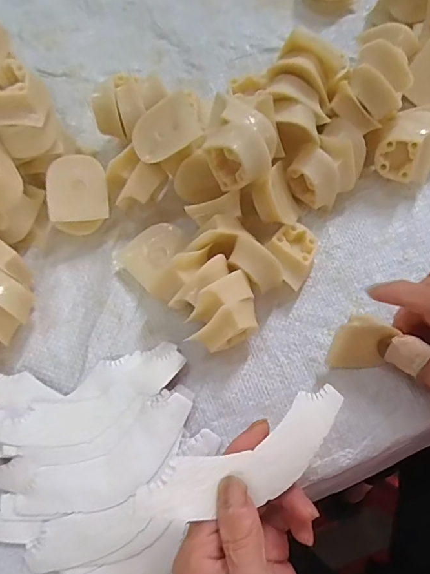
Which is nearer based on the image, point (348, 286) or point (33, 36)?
point (348, 286)

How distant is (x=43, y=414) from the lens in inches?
10.90

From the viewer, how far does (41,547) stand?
0.249 metres

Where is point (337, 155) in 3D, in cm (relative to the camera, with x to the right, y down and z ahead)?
(8.7, -8.9, 30.4)

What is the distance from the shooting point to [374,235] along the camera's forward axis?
1.051 feet

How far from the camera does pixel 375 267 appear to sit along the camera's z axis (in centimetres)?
31.0

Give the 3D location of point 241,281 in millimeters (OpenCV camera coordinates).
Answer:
(18, -2, 275)

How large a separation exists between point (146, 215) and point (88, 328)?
9.7cm

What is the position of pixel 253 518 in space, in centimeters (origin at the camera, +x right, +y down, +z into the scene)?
(1.7, 10.6, 18.3)

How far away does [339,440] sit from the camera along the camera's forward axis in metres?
0.262

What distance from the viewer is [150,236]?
0.320 m

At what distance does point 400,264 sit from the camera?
30.8cm

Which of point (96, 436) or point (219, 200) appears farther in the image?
point (219, 200)

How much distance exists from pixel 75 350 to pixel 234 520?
174mm

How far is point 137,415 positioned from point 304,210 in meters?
0.192

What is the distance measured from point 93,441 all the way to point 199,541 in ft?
0.360

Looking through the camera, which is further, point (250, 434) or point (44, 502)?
point (44, 502)

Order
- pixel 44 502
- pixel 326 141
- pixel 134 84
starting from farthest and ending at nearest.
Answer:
pixel 134 84 → pixel 326 141 → pixel 44 502

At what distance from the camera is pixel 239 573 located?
169 millimetres

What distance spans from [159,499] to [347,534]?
69.1 cm

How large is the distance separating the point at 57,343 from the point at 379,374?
0.732 feet

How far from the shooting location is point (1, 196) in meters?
0.304

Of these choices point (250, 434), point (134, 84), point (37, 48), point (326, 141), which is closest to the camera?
point (250, 434)
